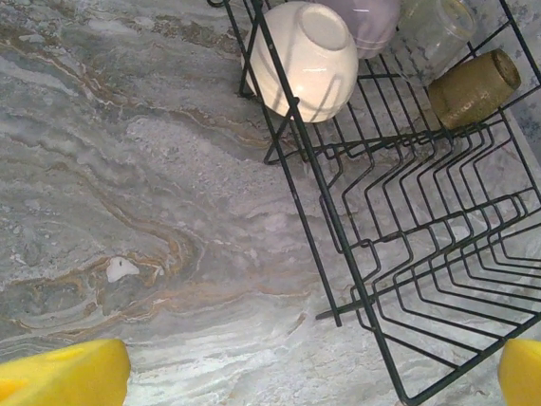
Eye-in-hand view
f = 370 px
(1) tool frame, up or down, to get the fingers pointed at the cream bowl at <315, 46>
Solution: up
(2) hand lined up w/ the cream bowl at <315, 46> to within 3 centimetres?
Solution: no
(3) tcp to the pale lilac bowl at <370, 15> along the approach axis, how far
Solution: 36.2 centimetres
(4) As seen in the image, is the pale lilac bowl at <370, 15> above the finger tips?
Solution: yes
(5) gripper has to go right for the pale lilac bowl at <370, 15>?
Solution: yes
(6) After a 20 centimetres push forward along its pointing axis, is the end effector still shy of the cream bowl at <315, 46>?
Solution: yes
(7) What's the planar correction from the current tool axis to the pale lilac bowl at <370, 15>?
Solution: right: 5.8 centimetres, up: 9.8 centimetres
